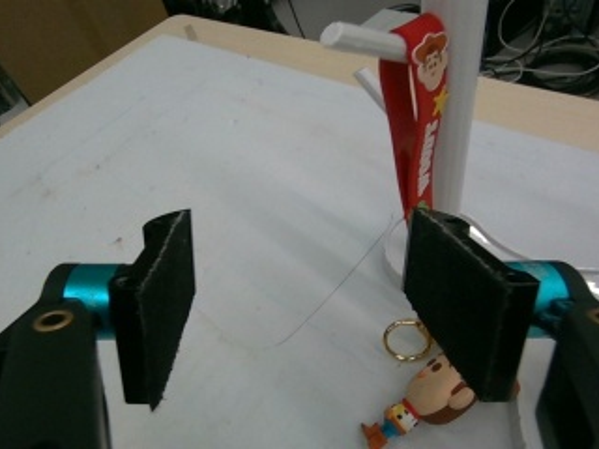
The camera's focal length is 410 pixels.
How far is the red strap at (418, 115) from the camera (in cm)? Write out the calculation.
Physical span: about 1.8 cm
Opposite edges: (388, 115), (440, 115)
Span in the image = 440 - 388 = 52 px
Distance = focal length * physical span / span in the image = 410 * 1.8 / 52 = 14.2 cm
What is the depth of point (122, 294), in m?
0.068
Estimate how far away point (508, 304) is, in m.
0.068
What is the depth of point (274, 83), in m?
0.413
